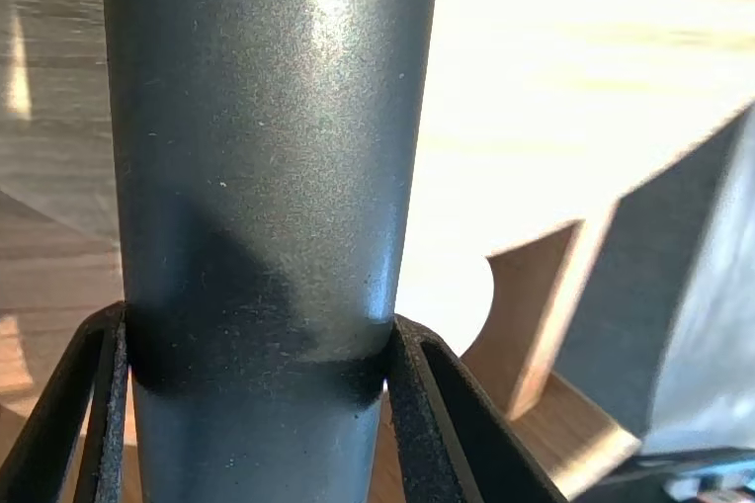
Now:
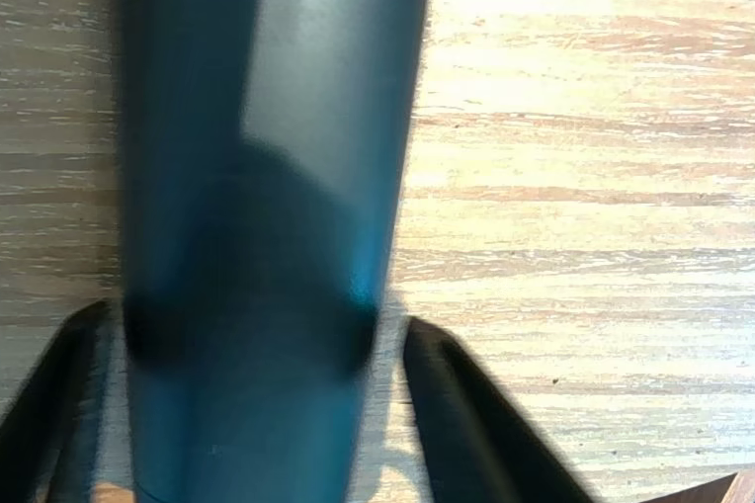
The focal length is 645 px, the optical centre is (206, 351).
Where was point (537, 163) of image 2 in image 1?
out of view
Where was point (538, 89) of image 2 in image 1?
out of view
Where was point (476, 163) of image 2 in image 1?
out of view
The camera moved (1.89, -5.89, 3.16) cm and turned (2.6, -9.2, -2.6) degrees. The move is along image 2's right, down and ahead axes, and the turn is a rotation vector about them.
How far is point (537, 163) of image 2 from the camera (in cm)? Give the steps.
Match in image 1: out of view, so can't triangulate
Depth by eye ~ 12.3 cm
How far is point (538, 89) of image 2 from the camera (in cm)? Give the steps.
Match in image 1: out of view, so can't triangulate
Depth by eye ~ 11.7 cm
